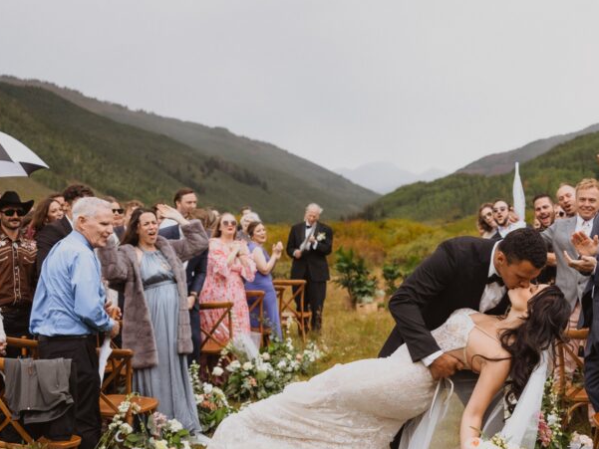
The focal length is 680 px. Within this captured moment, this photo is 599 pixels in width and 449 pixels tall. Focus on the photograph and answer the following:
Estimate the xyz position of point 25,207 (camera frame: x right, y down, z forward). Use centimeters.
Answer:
(-233, -13, 601)

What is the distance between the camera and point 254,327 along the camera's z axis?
30.4 feet

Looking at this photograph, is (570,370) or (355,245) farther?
(355,245)

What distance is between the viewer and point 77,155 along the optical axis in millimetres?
76043

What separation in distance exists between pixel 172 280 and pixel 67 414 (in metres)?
1.95

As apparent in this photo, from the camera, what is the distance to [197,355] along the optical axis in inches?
285

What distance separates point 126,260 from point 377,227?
21438mm

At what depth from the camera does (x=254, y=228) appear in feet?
32.3

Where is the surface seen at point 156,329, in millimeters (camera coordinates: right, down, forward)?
(-1282, 952, 6191)

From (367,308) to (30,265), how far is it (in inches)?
375

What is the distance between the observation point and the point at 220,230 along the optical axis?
28.0 ft

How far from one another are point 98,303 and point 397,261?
50.6ft

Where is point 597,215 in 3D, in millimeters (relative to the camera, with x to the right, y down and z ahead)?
(2486, -77, 5492)

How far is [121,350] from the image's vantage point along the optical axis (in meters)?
5.28

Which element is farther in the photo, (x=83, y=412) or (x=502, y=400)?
(x=83, y=412)

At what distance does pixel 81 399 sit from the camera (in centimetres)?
474

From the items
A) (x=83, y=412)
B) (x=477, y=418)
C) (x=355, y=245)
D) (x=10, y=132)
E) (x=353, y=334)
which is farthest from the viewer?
(x=10, y=132)

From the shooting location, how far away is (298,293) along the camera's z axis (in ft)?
35.3

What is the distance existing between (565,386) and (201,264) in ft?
12.9

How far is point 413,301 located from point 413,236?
21.5m

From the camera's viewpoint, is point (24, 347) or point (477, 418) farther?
point (24, 347)

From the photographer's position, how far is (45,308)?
15.3 feet

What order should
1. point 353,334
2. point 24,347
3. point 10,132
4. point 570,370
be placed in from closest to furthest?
1. point 24,347
2. point 570,370
3. point 353,334
4. point 10,132
